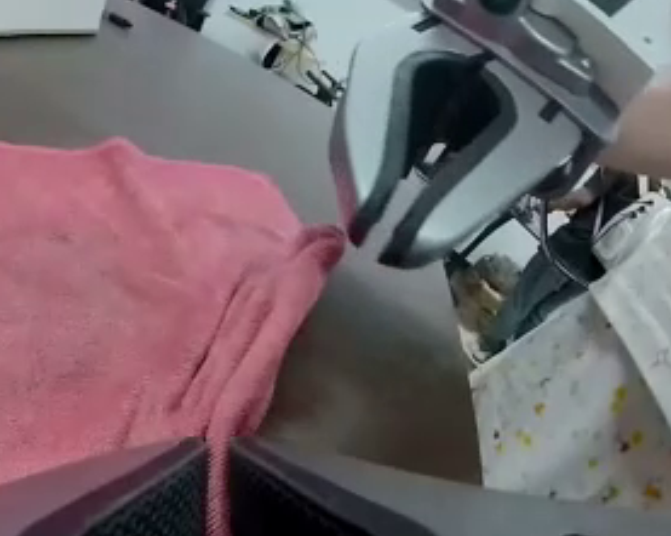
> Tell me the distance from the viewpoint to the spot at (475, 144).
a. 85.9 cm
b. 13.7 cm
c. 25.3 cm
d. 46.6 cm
b
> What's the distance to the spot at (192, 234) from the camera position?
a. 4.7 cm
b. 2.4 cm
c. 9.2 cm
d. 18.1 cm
d
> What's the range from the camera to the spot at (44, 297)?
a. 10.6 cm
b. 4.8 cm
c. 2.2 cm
a
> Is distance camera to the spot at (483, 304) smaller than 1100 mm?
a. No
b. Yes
a
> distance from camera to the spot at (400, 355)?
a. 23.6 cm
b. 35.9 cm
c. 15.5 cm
a
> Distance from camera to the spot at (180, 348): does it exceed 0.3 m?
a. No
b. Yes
a
